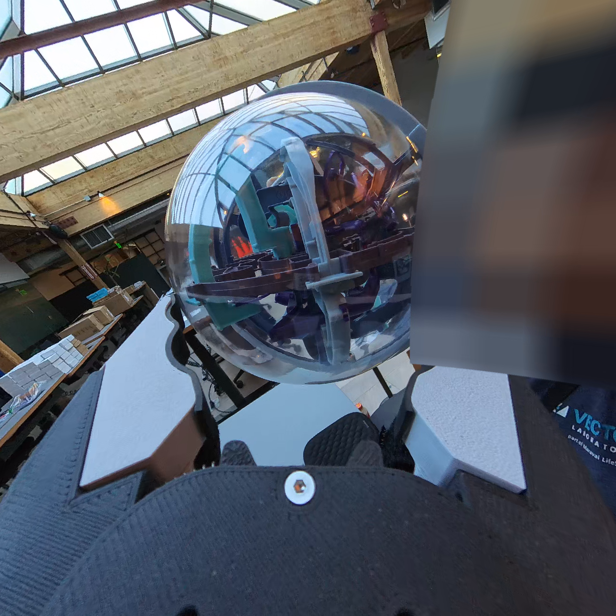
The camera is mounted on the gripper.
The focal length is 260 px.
Using depth, how far is point <487, 558> from the maze ball at <293, 233>?
Answer: 10.1 cm
Which of point <242, 500> and the maze ball at <293, 233> is the camera farther from?
Answer: the maze ball at <293, 233>
How far away from the viewer does point <117, 7> sit?
Answer: 483.6 cm
What distance separates point <85, 316> from the camera?
Answer: 409.7 cm
Please report the distance between the lens and point <329, 5>.
Answer: 398.8 cm
